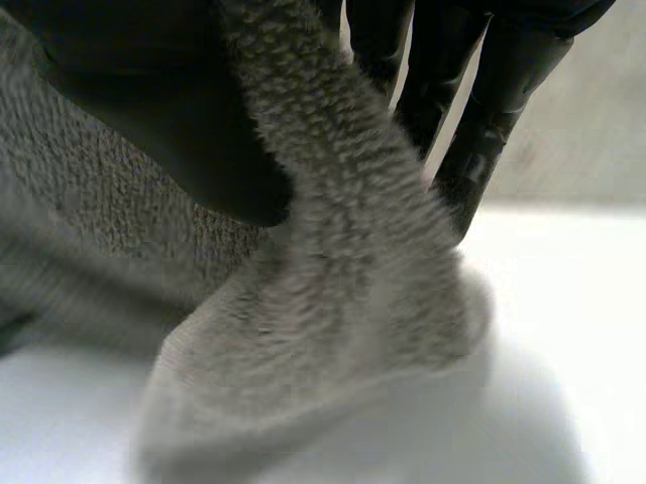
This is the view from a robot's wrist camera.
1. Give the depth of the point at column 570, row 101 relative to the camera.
roughly 51.0 centimeters
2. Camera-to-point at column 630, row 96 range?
roughly 48.4 centimeters
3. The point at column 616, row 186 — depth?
roughly 51.7 centimeters
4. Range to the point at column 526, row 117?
roughly 53.6 centimeters
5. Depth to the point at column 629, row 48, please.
roughly 47.2 centimeters
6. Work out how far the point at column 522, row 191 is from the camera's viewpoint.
roughly 56.5 centimeters
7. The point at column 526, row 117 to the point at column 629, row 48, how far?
roughly 12.7 centimeters
